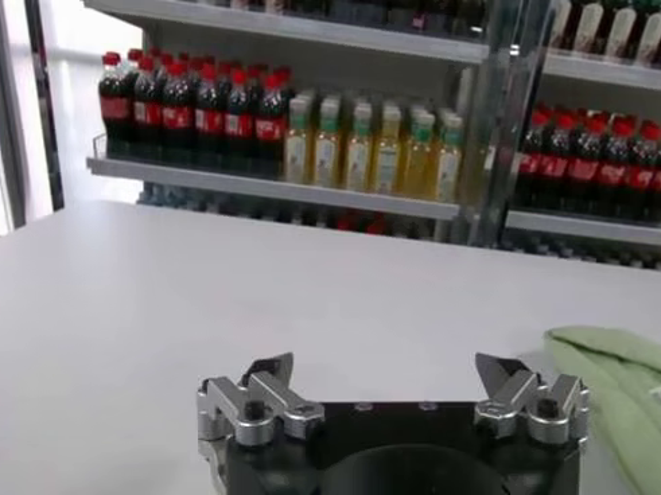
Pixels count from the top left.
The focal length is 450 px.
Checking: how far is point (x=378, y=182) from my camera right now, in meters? about 1.063 m
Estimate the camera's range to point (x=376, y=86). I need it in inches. about 52.3 in
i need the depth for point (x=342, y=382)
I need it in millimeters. about 324 mm
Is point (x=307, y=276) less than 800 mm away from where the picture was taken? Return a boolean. true
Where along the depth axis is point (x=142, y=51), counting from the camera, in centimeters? about 112.5 cm
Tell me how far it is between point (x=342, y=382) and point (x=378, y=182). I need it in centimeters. about 78.9 cm
